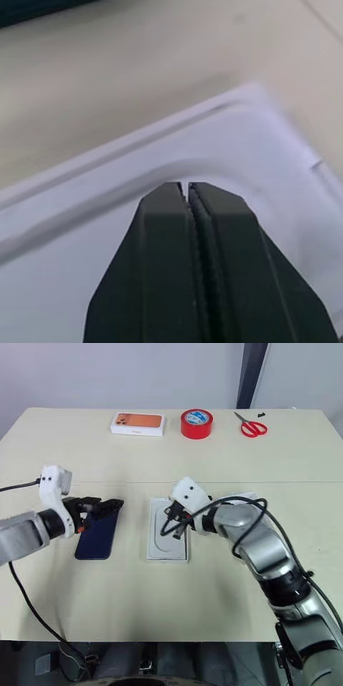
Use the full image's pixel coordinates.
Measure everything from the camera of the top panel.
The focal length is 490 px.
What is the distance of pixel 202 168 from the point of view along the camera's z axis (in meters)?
0.169

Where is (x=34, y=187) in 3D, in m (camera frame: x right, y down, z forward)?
(-0.044, 0.005, 0.154)

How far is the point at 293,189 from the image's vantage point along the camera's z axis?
0.567 feet

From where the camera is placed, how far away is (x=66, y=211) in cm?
15.1

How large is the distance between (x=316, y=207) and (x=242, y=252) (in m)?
0.109

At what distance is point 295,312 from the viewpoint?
0.064 meters

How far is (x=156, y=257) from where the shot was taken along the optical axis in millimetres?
68

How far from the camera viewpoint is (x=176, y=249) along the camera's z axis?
0.229 ft

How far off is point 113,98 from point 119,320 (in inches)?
5.38

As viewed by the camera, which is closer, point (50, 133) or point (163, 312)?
point (163, 312)

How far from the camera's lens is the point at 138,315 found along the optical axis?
0.199 ft

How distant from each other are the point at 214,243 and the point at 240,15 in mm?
181

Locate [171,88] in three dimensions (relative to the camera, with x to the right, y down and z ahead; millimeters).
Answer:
(0, -33, 195)

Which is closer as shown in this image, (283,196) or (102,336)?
(102,336)

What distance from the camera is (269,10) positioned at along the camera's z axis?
236 millimetres

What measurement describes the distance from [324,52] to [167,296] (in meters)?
0.193

